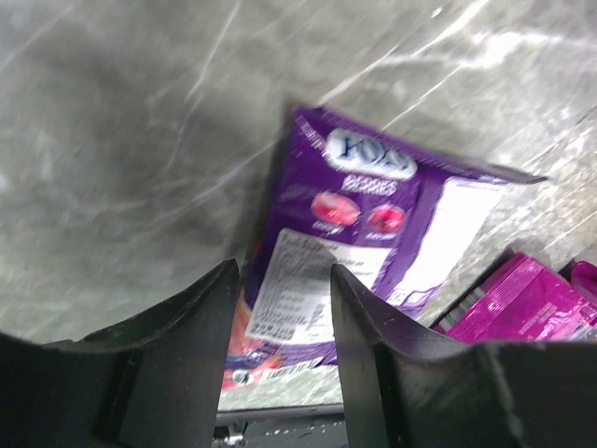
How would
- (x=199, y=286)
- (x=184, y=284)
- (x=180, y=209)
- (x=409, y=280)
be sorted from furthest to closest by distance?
(x=409, y=280) → (x=184, y=284) → (x=180, y=209) → (x=199, y=286)

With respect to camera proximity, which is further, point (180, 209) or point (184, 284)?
point (184, 284)

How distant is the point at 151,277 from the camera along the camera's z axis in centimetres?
14.8

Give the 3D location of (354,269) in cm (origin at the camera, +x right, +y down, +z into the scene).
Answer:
(2.4, 1.8, 15.5)

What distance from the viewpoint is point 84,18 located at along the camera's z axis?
8.8 cm

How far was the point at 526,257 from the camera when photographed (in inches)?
11.30

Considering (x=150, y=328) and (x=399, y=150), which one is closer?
(x=150, y=328)

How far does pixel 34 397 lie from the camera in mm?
41

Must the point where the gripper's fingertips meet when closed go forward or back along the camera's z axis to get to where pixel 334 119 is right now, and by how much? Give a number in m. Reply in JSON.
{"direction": "back", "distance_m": 0.018}

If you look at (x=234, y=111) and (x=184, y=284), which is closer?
(x=234, y=111)

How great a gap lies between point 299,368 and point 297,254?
0.08m

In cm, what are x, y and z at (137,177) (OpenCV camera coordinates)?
(-5.2, -1.6, 11.9)

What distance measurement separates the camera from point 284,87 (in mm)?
123

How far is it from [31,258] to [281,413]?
0.25 meters

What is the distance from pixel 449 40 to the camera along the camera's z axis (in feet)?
0.47

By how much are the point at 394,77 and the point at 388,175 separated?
1.54 inches

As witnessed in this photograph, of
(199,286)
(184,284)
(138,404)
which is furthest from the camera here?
(184,284)

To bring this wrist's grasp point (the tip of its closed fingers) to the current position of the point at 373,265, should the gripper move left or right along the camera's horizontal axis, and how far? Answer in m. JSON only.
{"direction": "right", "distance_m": 0.039}

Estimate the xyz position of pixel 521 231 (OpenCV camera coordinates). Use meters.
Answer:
(0.186, 0.005, 0.299)

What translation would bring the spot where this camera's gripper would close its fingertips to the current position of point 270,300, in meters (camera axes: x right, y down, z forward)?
(-0.005, 0.013, 0.005)

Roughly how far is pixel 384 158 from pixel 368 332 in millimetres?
77

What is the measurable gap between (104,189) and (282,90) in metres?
0.07

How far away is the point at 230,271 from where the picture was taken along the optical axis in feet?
0.44

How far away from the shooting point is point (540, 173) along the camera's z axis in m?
0.25

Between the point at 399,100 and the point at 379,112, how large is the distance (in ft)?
0.04

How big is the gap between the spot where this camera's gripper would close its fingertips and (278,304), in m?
0.02

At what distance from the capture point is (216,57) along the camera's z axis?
0.352 feet
